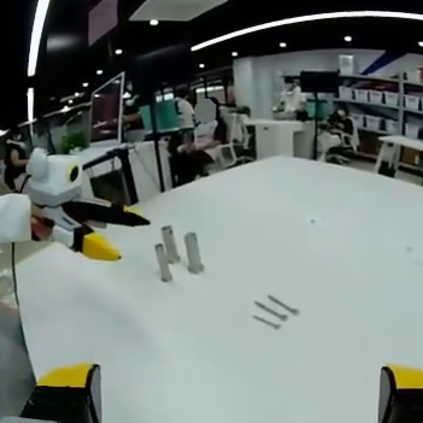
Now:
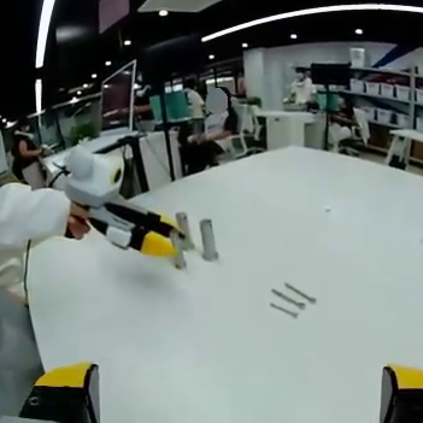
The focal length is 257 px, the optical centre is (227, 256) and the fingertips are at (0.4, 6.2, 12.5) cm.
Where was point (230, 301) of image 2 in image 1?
[215, 313]
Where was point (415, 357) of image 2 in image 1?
[408, 358]
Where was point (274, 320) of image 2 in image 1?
[258, 332]
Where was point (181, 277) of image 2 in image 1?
[167, 289]
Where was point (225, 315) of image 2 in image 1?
[210, 326]
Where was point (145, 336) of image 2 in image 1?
[132, 347]
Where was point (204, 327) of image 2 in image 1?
[189, 338]
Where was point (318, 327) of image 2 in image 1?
[304, 337]
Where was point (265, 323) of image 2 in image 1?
[250, 335]
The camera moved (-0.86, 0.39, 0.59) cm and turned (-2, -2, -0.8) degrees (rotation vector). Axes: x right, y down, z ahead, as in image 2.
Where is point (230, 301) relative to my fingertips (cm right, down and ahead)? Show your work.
In image 1: (215, 313)
Lens distortion: small
With the camera's turn undone = (215, 313) rotated by (2, 2, 0.8) degrees = (223, 303)
Parallax in x = 223 - 230 = -7 px, too small to triangulate
Depth by eye ~ 32.9 cm
Right of the camera = (x - centre x) * depth / focal length = (230 - 227) * 32.9 / 257 = 0.4 cm
Down from the camera = (y - centre y) * depth / focal length = (301 - 256) * 32.9 / 257 = 5.8 cm
Offset = (right, down, depth) - fingertips = (0.4, 5.8, 32.9) - (0.4, 6.2, 12.5) = (0.0, -0.4, 20.4) cm
Between the fingers? no
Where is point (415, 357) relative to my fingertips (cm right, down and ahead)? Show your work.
In image 1: (408, 358)
Lens distortion: too large to triangulate
Depth by eye ~ 21.7 cm
Right of the camera ~ 21.3 cm
Down from the camera ~ 11.5 cm
Offset = (right, down, depth) - fingertips = (21.3, 11.5, 21.7) - (0.4, 6.2, 12.5) = (20.9, 5.3, 9.2) cm
Between the fingers? no
